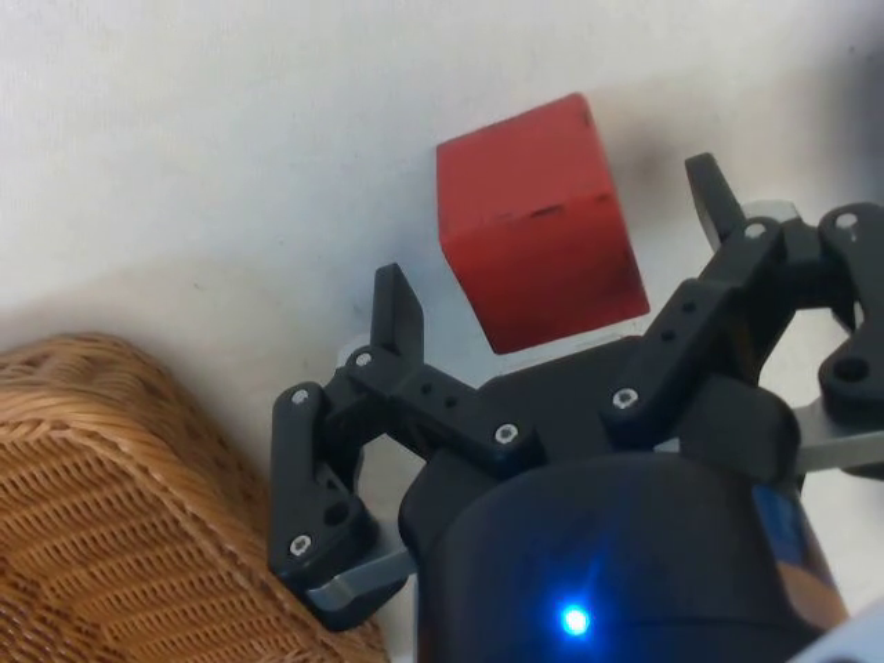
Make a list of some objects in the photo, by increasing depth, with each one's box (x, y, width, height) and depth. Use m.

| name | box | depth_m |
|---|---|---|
| red cube | [436, 94, 213, 260] | 0.221 |
| brown wicker basket | [0, 336, 387, 327] | 0.390 |

